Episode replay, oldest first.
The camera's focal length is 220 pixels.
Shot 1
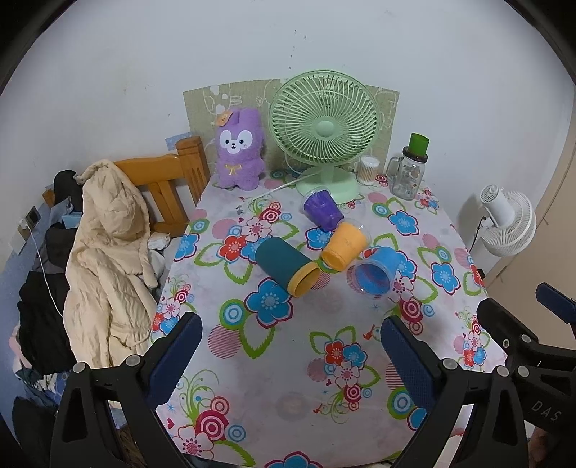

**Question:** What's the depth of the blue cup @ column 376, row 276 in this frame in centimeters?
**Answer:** 40.2cm.

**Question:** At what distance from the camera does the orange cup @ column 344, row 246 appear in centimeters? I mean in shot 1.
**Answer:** 38.7cm.

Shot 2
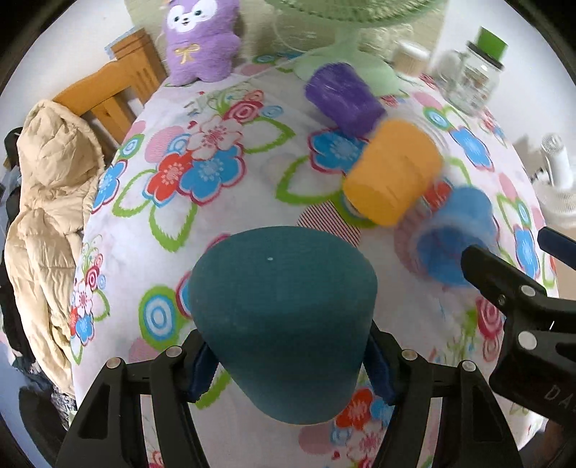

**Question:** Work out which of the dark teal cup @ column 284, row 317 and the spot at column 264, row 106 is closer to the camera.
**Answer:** The dark teal cup @ column 284, row 317.

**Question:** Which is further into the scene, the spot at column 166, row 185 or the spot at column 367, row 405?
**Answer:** The spot at column 166, row 185.

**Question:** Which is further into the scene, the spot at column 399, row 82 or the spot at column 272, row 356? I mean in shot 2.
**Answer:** The spot at column 399, row 82.

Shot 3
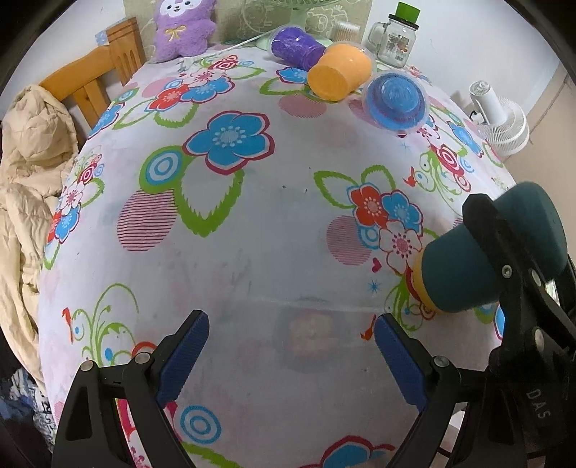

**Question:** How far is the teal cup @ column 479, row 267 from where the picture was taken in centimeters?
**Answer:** 8.8cm.

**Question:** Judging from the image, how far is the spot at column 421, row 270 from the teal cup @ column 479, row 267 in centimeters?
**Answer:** 5.0cm.

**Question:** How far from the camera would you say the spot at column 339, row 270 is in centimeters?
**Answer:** 14.5cm.

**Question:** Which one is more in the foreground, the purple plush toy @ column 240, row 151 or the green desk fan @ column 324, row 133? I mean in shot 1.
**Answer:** The green desk fan.

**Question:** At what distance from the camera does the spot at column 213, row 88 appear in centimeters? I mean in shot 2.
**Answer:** 26.8cm.

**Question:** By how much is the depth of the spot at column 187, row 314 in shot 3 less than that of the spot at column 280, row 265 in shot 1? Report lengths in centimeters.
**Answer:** 24.6cm.

